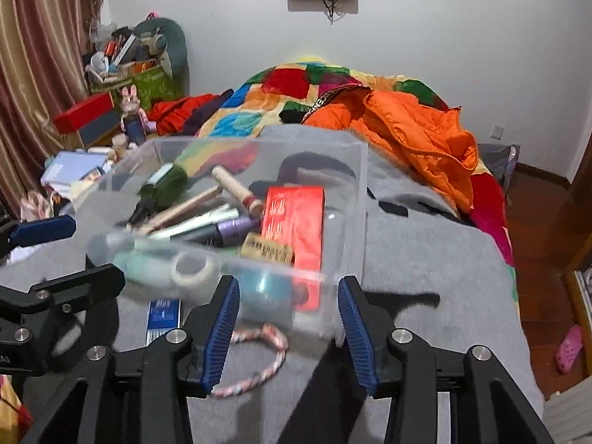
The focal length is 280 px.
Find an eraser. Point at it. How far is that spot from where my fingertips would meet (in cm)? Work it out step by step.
Where the fingertips would meet: at (287, 292), depth ~ 12.9 cm
Eraser: at (267, 249), depth ~ 21.7 cm
Forward = object depth - fingertip depth = 21.7 - 12.9 = 8.8 cm
Right of the fingertips ~ -1.6 cm
Down from the fingertips ~ -1.0 cm
Total distance = sqrt(forward**2 + right**2 + down**2) = sqrt(8.8**2 + (-1.6)**2 + (-1.0)**2) = 9.0 cm
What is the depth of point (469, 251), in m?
0.234
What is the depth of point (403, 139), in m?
0.432
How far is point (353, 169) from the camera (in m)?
0.265
